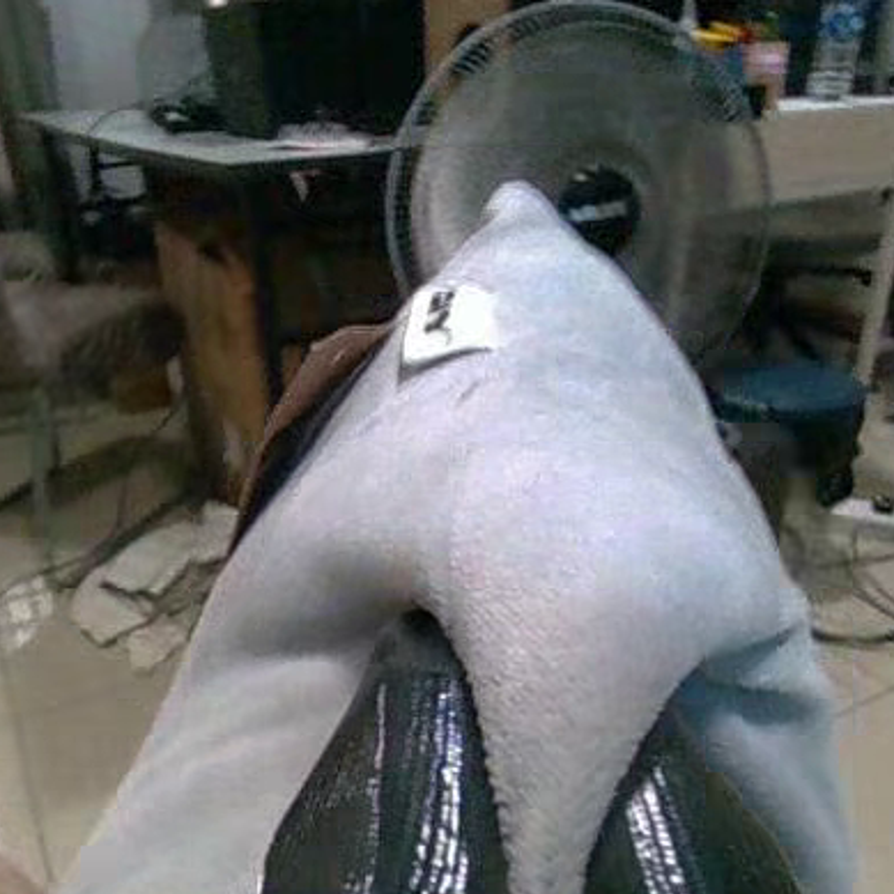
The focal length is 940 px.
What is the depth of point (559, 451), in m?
0.089
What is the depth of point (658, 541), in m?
0.075
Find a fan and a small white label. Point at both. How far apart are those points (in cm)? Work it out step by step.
Fan: at (587, 102), depth ~ 96.7 cm
Small white label: at (449, 322), depth ~ 15.2 cm
Gap in the image plane ~ 46.4 cm
Depth gap = 96.7 - 15.2 = 81.5 cm
Total distance = sqrt(gap in the image plane**2 + depth gap**2) = sqrt(46.4**2 + 81.5**2) = 93.8 cm
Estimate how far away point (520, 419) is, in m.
0.101
